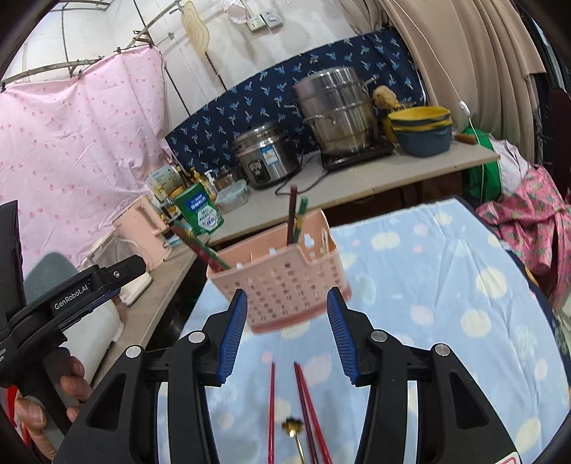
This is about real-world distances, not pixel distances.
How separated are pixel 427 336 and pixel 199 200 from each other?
2.519 feet

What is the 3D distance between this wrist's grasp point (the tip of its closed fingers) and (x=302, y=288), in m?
0.19

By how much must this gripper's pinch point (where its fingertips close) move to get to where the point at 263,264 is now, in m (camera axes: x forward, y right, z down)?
(0.155, -0.032, -0.005)

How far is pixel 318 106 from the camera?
659 millimetres

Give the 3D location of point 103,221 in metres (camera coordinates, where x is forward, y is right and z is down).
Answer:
(0.688, -0.768, -0.077)

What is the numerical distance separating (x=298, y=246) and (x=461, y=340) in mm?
259

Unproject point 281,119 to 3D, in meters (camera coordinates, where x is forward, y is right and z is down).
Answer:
(1.017, -0.030, -0.615)

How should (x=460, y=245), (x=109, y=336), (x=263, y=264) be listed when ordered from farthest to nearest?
(x=109, y=336)
(x=460, y=245)
(x=263, y=264)

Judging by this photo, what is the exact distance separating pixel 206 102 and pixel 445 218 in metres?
1.32

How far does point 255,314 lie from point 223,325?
0.27m

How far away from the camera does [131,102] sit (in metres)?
0.79

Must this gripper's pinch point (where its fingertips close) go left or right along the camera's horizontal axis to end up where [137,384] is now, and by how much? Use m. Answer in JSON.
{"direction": "left", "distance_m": 0.049}

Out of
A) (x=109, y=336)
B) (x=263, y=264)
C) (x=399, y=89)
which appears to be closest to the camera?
(x=263, y=264)

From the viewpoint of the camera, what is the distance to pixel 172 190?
1.12m

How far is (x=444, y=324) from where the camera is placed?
0.758ft

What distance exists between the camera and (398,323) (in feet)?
0.89

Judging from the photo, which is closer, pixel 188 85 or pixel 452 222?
pixel 452 222

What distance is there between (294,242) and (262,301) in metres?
0.11

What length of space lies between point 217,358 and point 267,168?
2.890 ft

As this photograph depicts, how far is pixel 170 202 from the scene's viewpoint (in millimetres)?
977

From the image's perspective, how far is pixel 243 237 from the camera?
2.431 ft

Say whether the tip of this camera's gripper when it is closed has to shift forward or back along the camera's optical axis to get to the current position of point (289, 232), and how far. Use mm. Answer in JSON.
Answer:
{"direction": "forward", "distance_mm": 134}

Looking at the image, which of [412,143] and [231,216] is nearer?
[412,143]

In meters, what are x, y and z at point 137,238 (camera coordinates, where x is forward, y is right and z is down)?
(0.652, -0.525, -0.003)

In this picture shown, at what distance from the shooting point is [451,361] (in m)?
0.05

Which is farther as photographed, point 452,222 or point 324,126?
point 324,126

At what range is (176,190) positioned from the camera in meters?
1.13
